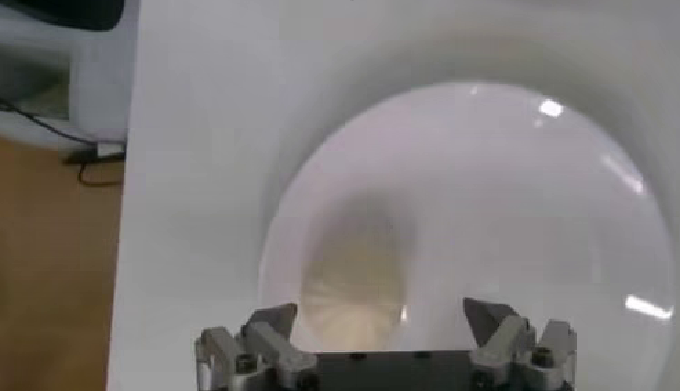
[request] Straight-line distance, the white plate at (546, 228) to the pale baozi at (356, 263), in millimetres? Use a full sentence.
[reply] The distance separating the white plate at (546, 228) and the pale baozi at (356, 263) is roughly 153 mm.
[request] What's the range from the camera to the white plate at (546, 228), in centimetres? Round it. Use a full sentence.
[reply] The distance from the camera to the white plate at (546, 228) is 35 cm.
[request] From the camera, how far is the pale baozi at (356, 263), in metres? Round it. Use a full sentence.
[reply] Looking through the camera, the pale baozi at (356, 263) is about 0.35 m away.
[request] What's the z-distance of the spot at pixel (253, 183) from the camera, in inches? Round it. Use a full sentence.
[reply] The distance between the lens and the spot at pixel (253, 183) is 14 in.
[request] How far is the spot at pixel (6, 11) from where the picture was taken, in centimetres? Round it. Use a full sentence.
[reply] Seen from the camera, the spot at pixel (6, 11) lies at a depth of 85 cm.
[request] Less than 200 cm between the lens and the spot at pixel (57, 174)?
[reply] Yep
